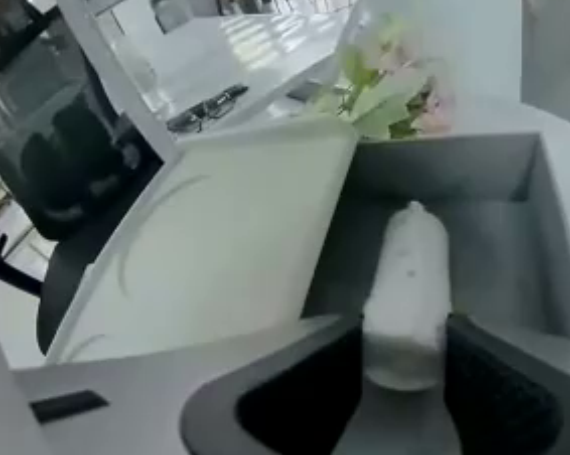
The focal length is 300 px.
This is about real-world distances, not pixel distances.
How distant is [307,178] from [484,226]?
10.6cm

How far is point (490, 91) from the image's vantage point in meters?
0.50

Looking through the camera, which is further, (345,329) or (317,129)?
(317,129)

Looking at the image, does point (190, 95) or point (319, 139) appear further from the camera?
point (190, 95)

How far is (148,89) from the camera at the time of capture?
0.73 meters

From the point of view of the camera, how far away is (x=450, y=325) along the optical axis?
0.09m

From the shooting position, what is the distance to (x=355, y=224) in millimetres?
199

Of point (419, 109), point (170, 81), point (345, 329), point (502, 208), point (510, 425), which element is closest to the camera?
point (510, 425)

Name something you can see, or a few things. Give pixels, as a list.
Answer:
- grey box [552, 236]
- small white tube [407, 272]
- cream lid [220, 224]

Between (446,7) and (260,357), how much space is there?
532mm

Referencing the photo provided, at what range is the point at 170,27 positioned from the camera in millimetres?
3627

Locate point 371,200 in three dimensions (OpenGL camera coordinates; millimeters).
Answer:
(57, 17, -199)

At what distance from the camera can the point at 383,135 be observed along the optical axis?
202mm

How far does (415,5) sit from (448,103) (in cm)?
37.3

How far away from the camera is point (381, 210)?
7.60 inches

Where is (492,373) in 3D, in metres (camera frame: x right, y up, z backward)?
(0.052, -0.043, -0.068)

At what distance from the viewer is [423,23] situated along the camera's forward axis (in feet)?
1.33

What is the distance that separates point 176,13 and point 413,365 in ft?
15.37
